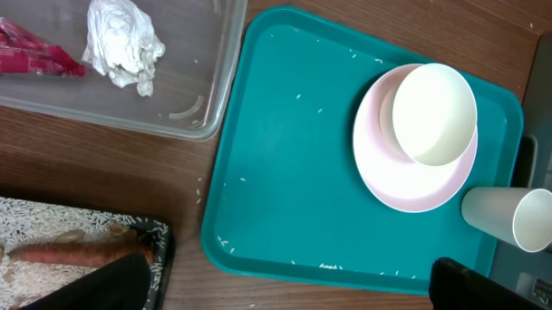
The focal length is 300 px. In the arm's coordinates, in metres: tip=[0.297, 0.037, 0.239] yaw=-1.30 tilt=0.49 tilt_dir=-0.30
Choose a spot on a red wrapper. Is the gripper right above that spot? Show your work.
Red wrapper: at (29, 57)
Spot straight below the gripper: (230, 183)
Gap right in the image ≈ -0.171 m
Gap up in the image ≈ 0.115 m
Image right, in the arm's axes = (cos(yaw), sin(yaw)) = (cos(-1.30), sin(-1.30)) = (0.267, -0.964)
Image up, in the arm's axes = (-sin(yaw), cos(yaw)) = (0.964, 0.267)
Move = gap right × image right + gap up × image up = -0.171 × (0.267, -0.964) + 0.115 × (0.964, 0.267) = (0.065, 0.196) m
Goal = tip + move = (0.297, 0.037) + (0.065, 0.196) = (0.362, 0.233) m
Distance to move = √(0.065² + 0.196²) = 0.206 m
Lined up (within 0.02 m)? 0.206 ≥ 0.02, so no
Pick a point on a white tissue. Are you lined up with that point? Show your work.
White tissue: at (125, 48)
Spot straight below the gripper: (230, 183)
Gap right in the image ≈ -0.094 m
Gap up in the image ≈ 0.126 m
Image right, in the arm's axes = (cos(yaw), sin(yaw)) = (cos(-1.30), sin(-1.30)) = (0.267, -0.964)
Image up, in the arm's axes = (-sin(yaw), cos(yaw)) = (0.964, 0.267)
Move = gap right × image right + gap up × image up = -0.094 × (0.267, -0.964) + 0.126 × (0.964, 0.267) = (0.096, 0.124) m
Goal = tip + move = (0.297, 0.037) + (0.096, 0.124) = (0.393, 0.161) m
Distance to move = √(0.096² + 0.124²) = 0.157 m
Lined up (within 0.02 m)? 0.157 ≥ 0.02, so no
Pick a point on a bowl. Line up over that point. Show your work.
Bowl: at (433, 102)
Spot straight below the gripper: (230, 183)
Gap right in the image ≈ 0.261 m
Gap up in the image ≈ 0.101 m
Image right, in the arm's axes = (cos(yaw), sin(yaw)) = (cos(-1.30), sin(-1.30)) = (0.267, -0.964)
Image up, in the arm's axes = (-sin(yaw), cos(yaw)) = (0.964, 0.267)
Move = gap right × image right + gap up × image up = 0.261 × (0.267, -0.964) + 0.101 × (0.964, 0.267) = (0.167, -0.225) m
Goal = tip + move = (0.297, 0.037) + (0.167, -0.225) = (0.464, -0.188) m
Distance to move = √(0.167² + (-0.225)²) = 0.280 m
Lined up before moving (within 0.02 m)? 0.280 ≥ 0.02, so no
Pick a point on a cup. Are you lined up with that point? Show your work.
Cup: at (514, 213)
Spot straight below the gripper: (230, 183)
Gap right in the image ≈ 0.315 m
Gap up in the image ≈ -0.033 m
Image right, in the arm's axes = (cos(yaw), sin(yaw)) = (cos(-1.30), sin(-1.30)) = (0.267, -0.964)
Image up, in the arm's axes = (-sin(yaw), cos(yaw)) = (0.964, 0.267)
Move = gap right × image right + gap up × image up = 0.315 × (0.267, -0.964) + (-0.033) × (0.964, 0.267) = (0.052, -0.312) m
Goal = tip + move = (0.297, 0.037) + (0.052, -0.312) = (0.349, -0.275) m
Distance to move = √(0.052² + (-0.312)²) = 0.316 m
Lined up (within 0.02 m)? 0.316 ≥ 0.02, so no
